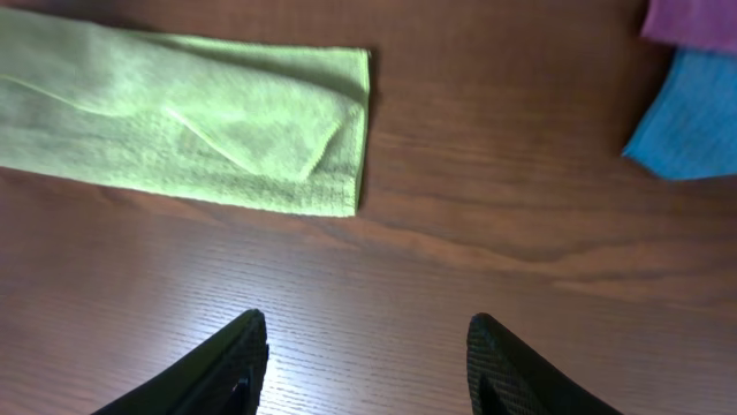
The end-effector-frame vertical offset from the gripper line to the cloth seen at x=219, y=121 comes out to 0.013 meters up.
In the photo, the cloth seen at x=219, y=121 is found to the left of the gripper.
Looking through the wrist camera, the vertical separation between the gripper's forward line and the purple towel seen at x=694, y=23 is 0.079 meters up.
The purple towel seen at x=694, y=23 lies ahead of the gripper tips, along the gripper axis, by 0.200 meters.
Only counting the approach direction, the cloth seen at x=219, y=121 is forward of the fingertip plane by 0.206 meters.
